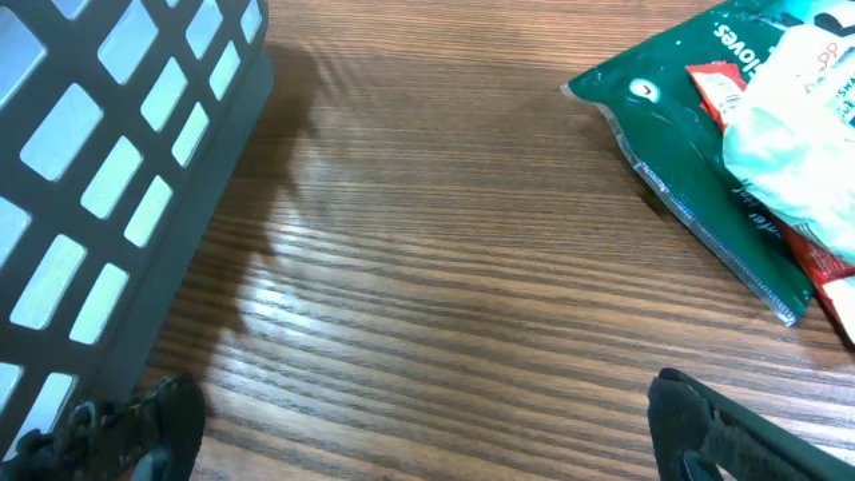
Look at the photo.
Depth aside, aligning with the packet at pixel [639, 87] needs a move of one hundred four millimetres right and forty-seven millimetres up.
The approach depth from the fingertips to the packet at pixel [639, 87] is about one hundred fifty-four millimetres.
